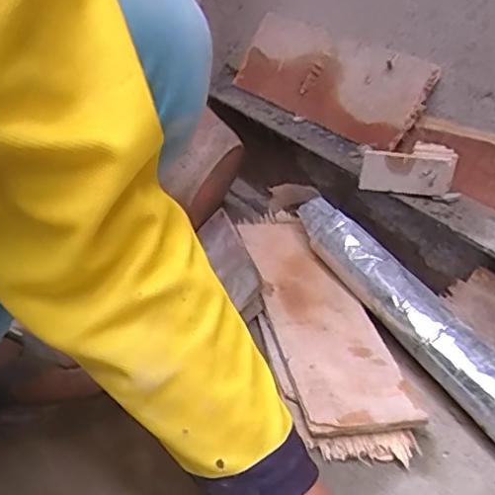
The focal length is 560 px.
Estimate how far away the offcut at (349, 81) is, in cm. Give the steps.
Opposite edges: (246, 48), (422, 113)
True size ≈ 26.7 cm
Size in the image = √((422 − 246)² + (113 − 48)²) = 188 px
Distance = focal length × true size / size in the image = 560 × 26.7 / 188 = 79.5 cm
